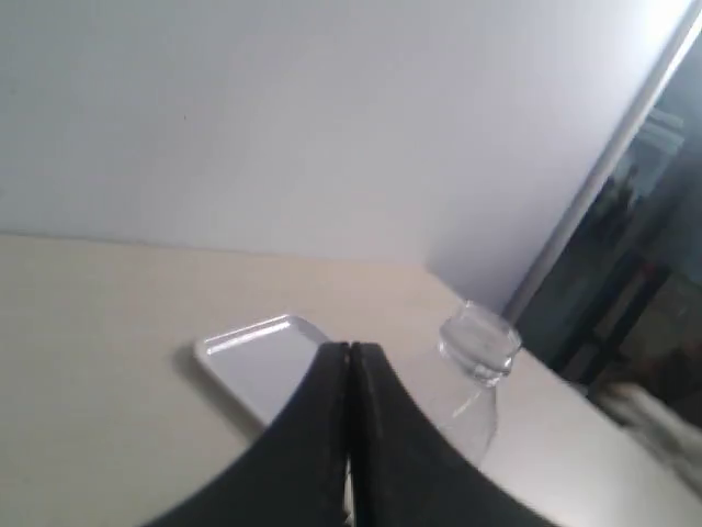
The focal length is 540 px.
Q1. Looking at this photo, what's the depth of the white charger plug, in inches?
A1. I don't see any white charger plug in this image.

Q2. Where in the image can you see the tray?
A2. (247, 356)

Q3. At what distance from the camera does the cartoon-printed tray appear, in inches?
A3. No cartoon-printed tray in view, so I can't say.

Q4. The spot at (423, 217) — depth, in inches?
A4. 39.9 inches

